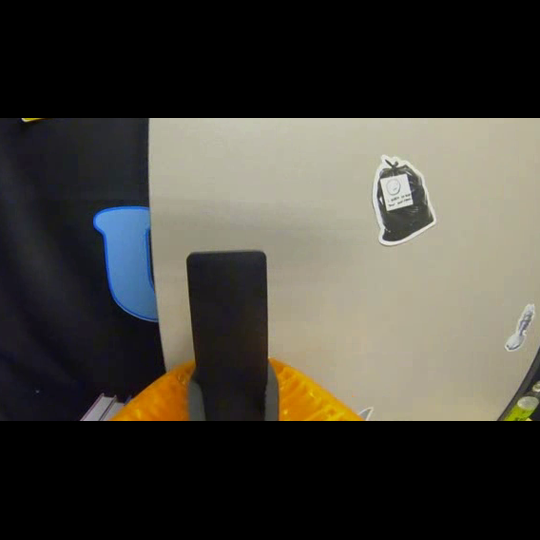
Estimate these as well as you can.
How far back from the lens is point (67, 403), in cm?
60.9
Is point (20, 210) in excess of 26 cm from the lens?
yes
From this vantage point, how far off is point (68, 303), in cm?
57.2
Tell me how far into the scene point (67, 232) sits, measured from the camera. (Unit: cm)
55.1
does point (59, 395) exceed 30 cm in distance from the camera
yes
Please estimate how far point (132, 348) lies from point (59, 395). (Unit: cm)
29.2
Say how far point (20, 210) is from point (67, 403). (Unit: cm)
56.2
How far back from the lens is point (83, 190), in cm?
54.0
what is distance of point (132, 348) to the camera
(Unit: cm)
61.4
